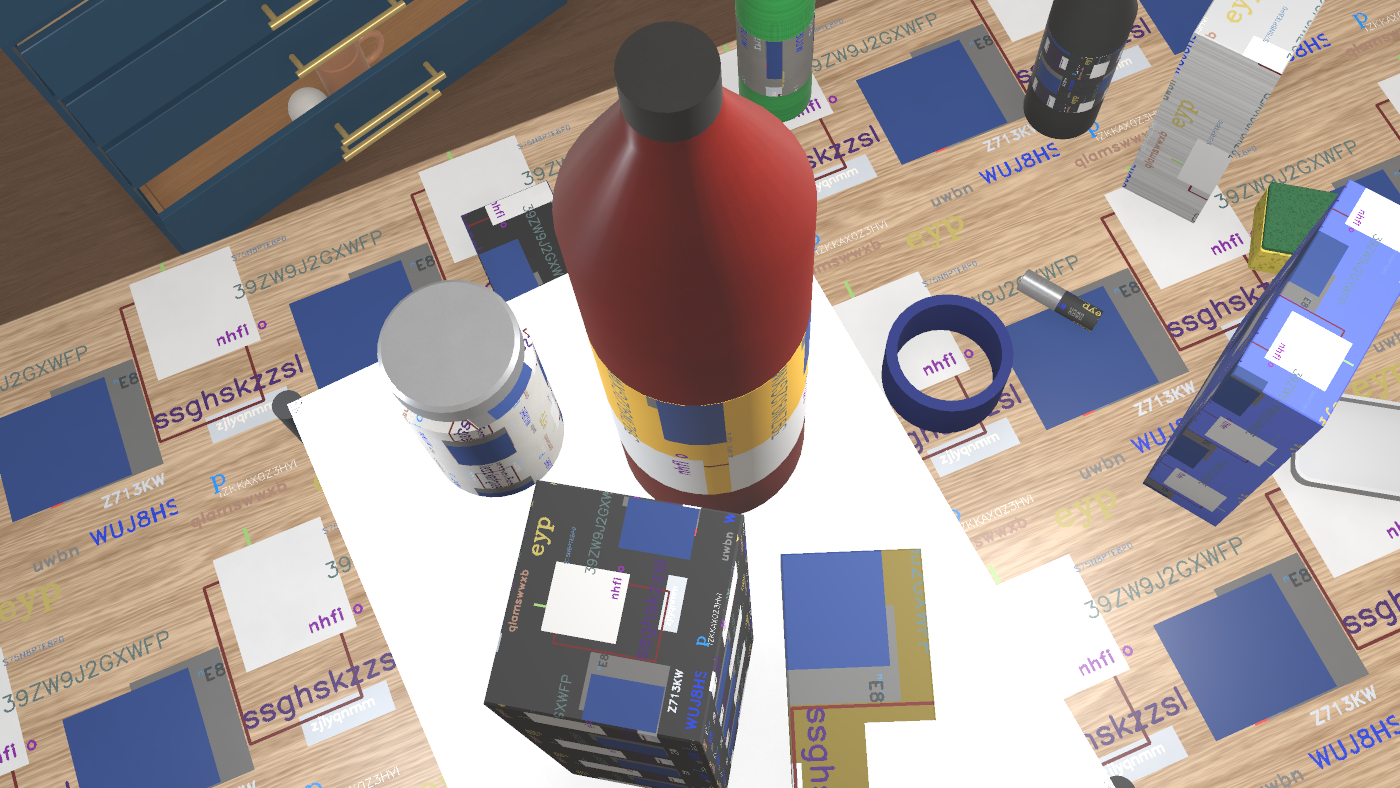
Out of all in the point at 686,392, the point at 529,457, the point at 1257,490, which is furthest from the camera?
the point at 1257,490

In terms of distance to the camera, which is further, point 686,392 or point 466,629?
point 466,629

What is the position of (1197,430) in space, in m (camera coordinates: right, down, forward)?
(0.323, 0.024, 0.929)

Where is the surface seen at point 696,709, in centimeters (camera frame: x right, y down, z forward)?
(-0.1, 9.6, 43.7)

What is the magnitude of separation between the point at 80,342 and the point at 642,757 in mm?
804

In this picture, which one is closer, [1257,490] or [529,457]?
[529,457]

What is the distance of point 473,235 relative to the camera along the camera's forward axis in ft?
3.675

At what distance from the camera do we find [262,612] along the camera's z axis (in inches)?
41.33

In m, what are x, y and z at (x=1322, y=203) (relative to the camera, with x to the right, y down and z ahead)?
(0.470, -0.144, 1.079)

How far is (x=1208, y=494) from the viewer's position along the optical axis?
0.999 meters

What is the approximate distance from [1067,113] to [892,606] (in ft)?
2.011

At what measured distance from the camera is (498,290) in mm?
1102

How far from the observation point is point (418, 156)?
2080 millimetres

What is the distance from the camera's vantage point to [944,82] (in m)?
1.179

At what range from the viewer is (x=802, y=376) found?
57.9cm

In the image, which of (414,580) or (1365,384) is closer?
(414,580)

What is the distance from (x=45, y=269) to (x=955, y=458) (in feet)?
4.954

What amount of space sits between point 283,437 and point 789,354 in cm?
67.1

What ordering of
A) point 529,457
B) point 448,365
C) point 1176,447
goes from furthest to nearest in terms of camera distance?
point 1176,447 → point 529,457 → point 448,365

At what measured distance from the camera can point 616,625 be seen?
1.468 feet

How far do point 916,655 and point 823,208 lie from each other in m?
0.582

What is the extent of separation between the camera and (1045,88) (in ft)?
3.629

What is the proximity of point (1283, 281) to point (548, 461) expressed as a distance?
1.659 ft
